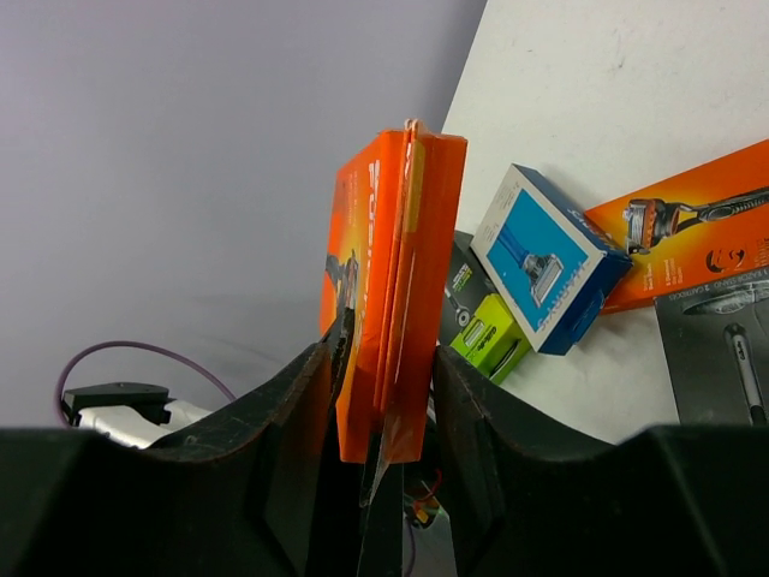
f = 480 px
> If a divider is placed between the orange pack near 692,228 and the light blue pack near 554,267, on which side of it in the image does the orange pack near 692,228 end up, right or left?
right
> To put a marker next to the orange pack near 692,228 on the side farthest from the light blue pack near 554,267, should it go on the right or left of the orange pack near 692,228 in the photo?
right
